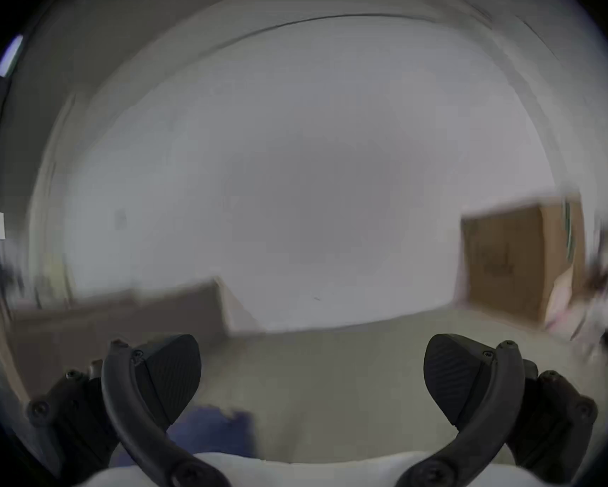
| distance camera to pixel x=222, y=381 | 23.2 in |
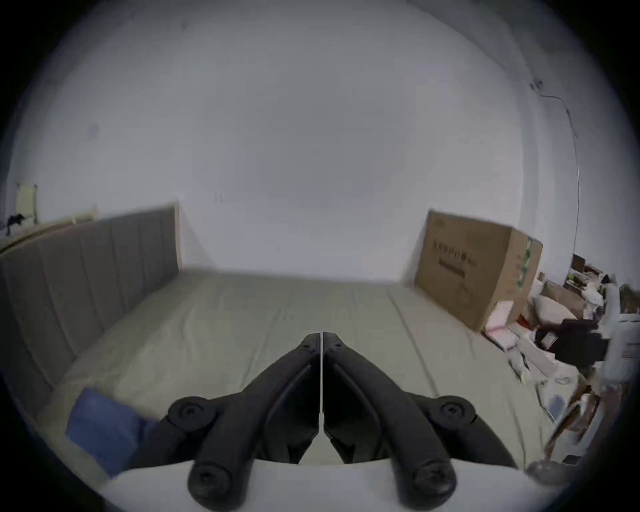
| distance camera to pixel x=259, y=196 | 36.7 in |
